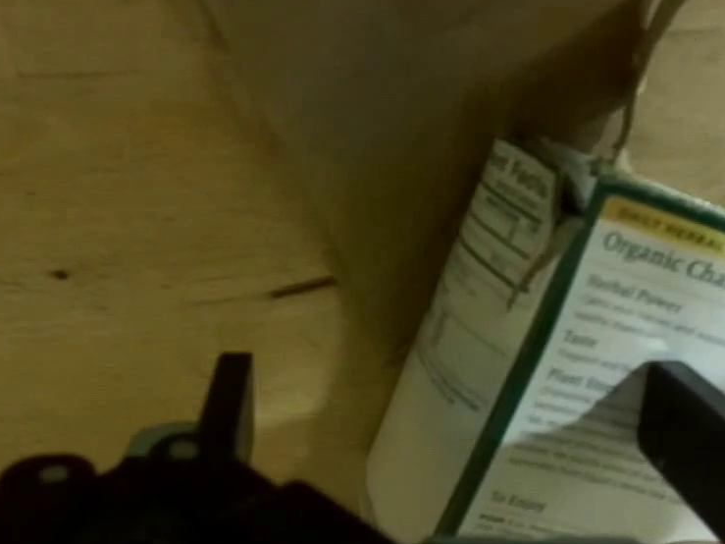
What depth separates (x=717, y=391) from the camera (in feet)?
0.468

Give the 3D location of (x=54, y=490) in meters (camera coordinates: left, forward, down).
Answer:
(0.044, 0.099, 0.031)

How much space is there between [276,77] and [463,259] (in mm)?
64

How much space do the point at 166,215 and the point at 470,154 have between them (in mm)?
82

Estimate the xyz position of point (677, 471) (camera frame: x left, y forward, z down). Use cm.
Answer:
(-6.2, 14.7, 4.0)

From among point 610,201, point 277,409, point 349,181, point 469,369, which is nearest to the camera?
point 610,201

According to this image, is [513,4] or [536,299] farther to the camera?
[513,4]

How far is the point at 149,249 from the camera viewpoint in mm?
189

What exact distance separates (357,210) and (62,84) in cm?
8.0

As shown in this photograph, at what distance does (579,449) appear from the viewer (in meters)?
0.166

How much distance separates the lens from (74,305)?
7.52 inches

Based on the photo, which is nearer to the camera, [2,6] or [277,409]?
[2,6]

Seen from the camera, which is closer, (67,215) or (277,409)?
(67,215)

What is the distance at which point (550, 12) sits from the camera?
18.5 centimetres

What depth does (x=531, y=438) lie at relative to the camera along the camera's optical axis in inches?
6.44

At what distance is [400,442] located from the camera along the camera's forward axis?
0.193m

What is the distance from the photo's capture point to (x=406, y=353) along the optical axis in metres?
0.218

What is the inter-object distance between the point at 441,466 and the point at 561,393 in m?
0.035

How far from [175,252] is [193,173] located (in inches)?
0.89

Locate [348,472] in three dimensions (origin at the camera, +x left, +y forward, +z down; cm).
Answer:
(0.5, 23.2, 6.5)

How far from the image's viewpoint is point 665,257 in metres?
0.150

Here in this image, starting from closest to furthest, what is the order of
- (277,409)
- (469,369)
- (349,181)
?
(469,369), (349,181), (277,409)
